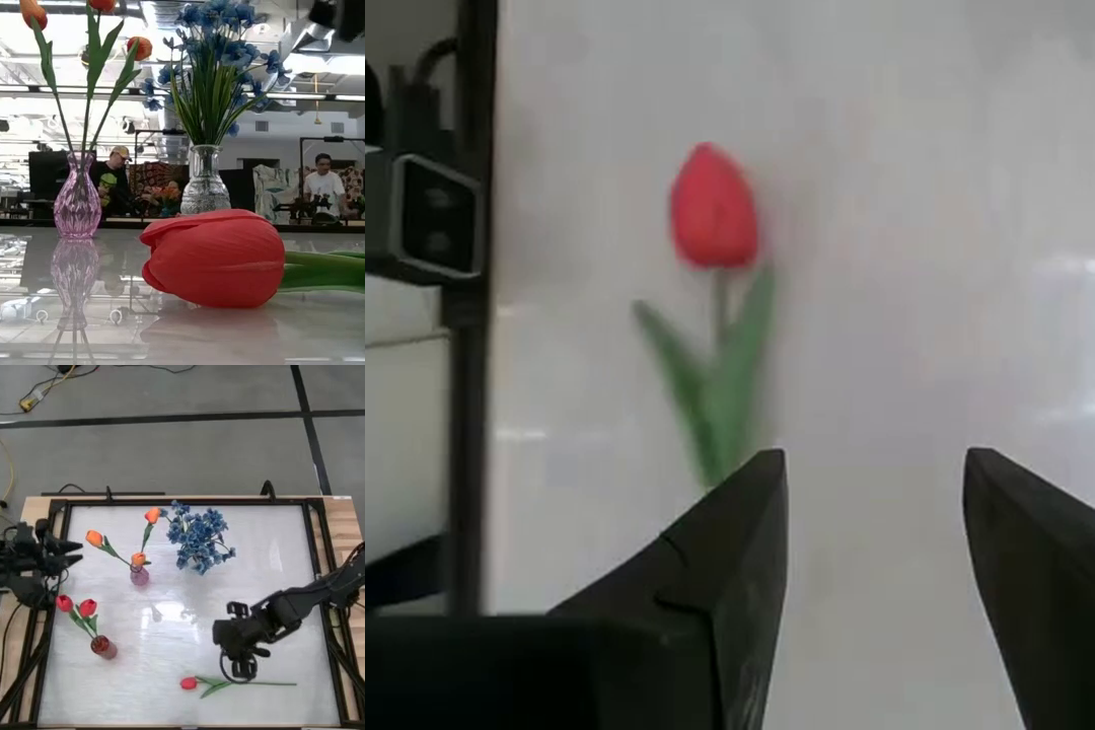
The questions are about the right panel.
1. Can u tell how long the bud at 714,207 is
Measure in centimeters.
4.7
2. Is the bud at 714,207 more than 5cm wide, edge to edge?
No.
